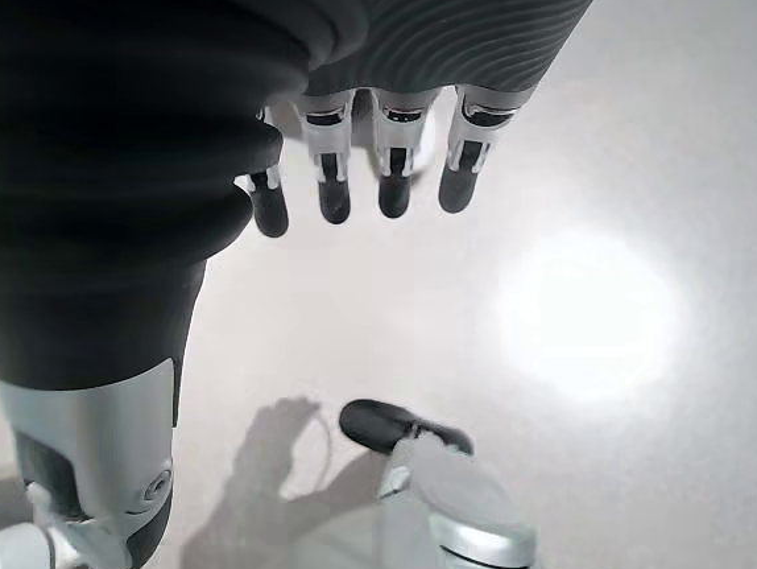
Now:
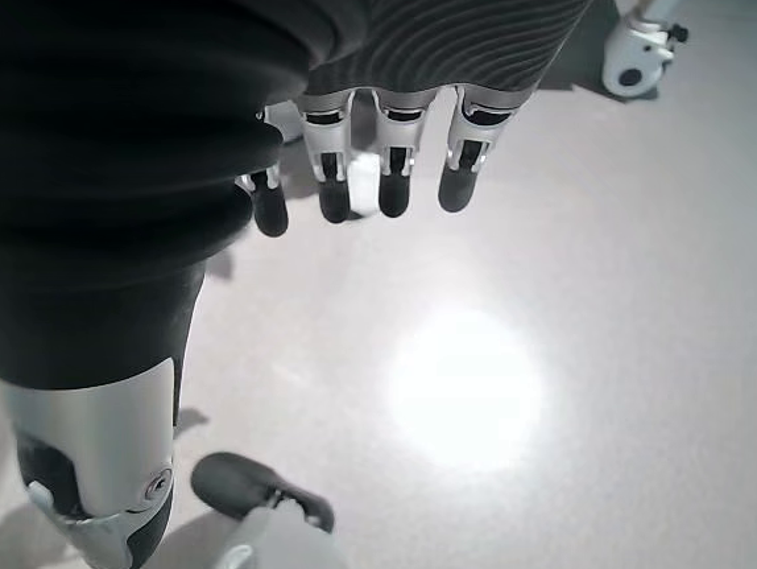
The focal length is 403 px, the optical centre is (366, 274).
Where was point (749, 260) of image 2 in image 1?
out of view
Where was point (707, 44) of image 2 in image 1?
out of view
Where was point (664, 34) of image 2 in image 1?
out of view
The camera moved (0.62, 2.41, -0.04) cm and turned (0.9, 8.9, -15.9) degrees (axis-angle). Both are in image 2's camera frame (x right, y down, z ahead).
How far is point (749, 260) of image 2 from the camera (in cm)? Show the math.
In image 1: out of view, so can't triangulate
Depth by eye: about 66.3 cm
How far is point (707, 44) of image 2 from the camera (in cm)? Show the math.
In image 1: out of view, so can't triangulate
Depth by eye: about 88.7 cm
